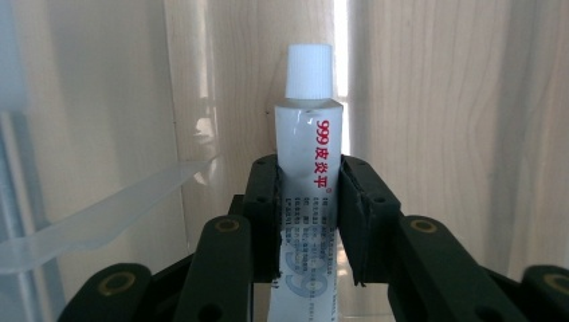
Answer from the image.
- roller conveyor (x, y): roller conveyor not found
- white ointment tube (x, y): (309, 167)
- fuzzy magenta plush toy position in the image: not in frame
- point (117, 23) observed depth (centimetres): 13.2
